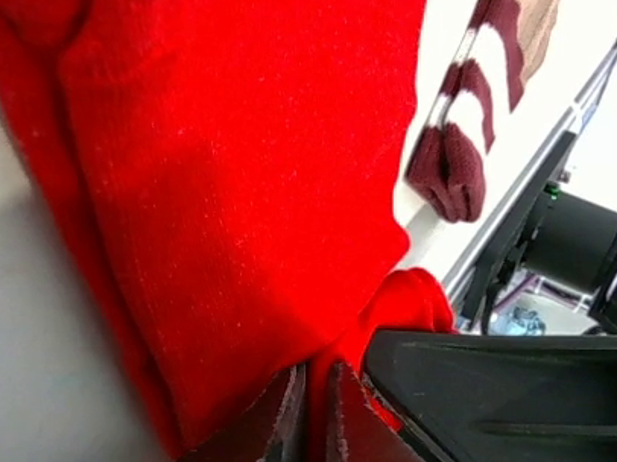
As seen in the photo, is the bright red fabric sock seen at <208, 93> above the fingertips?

Yes.

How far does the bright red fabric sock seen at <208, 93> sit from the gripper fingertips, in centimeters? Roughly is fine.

8 cm.

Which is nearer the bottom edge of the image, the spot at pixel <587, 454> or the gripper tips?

The spot at pixel <587, 454>.

